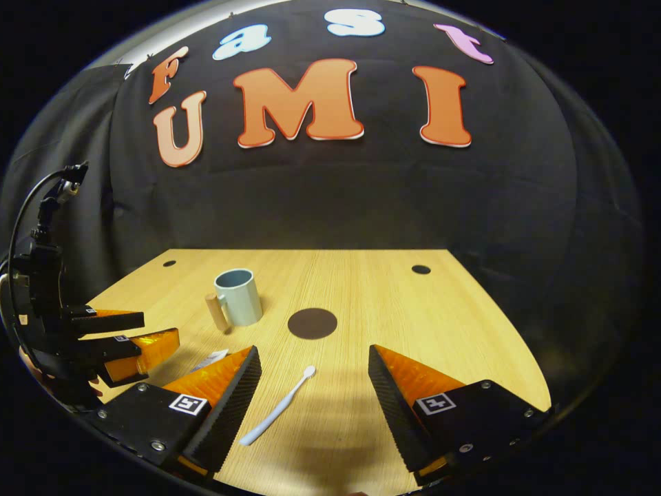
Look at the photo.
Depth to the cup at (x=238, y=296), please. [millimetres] 331 millimetres.
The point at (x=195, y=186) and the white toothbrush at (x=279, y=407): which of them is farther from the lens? The point at (x=195, y=186).
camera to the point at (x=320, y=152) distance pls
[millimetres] 545 millimetres.
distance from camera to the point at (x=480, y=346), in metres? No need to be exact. 0.26 metres.
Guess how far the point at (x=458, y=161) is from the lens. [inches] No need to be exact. 19 inches.
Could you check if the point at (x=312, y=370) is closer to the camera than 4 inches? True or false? False.
